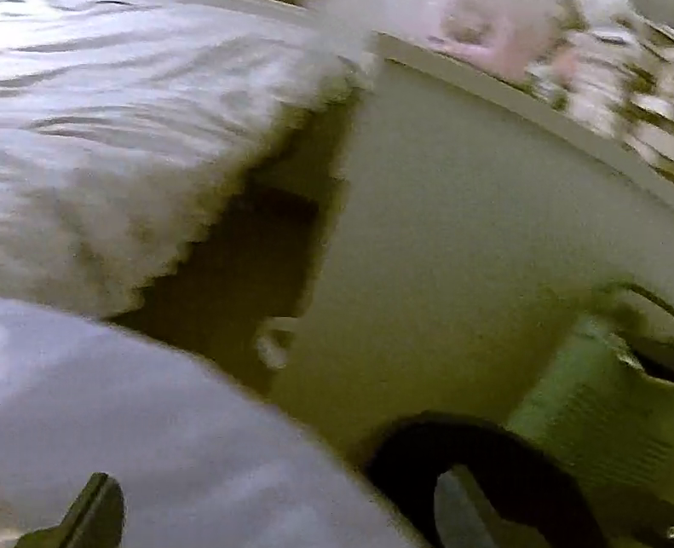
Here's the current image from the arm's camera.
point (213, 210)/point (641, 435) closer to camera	Point (641, 435).
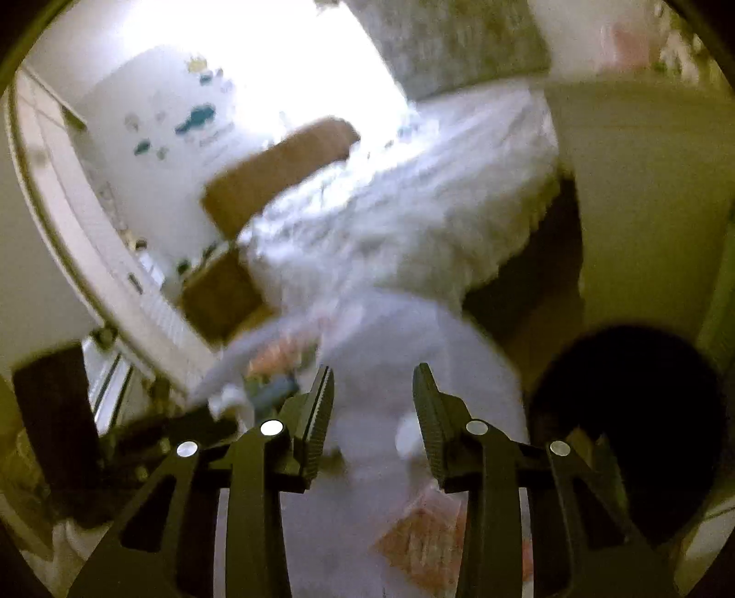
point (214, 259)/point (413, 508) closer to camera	Point (413, 508).
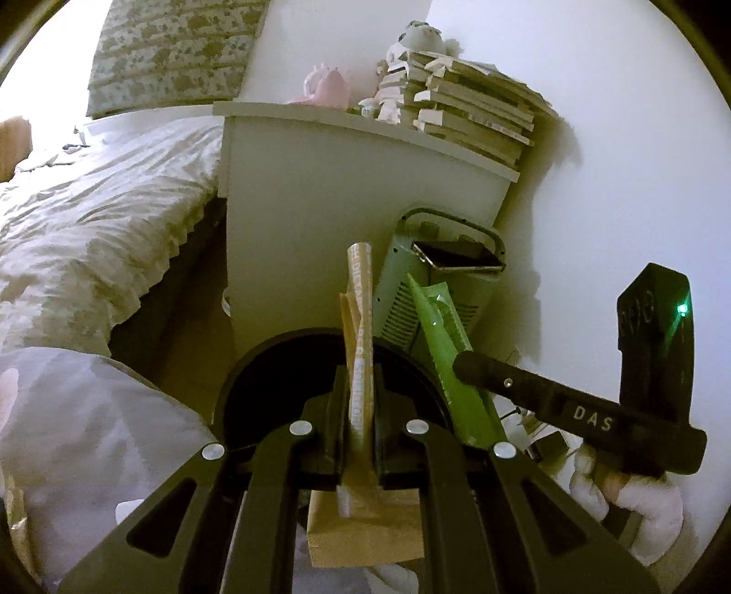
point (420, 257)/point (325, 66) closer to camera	Point (420, 257).
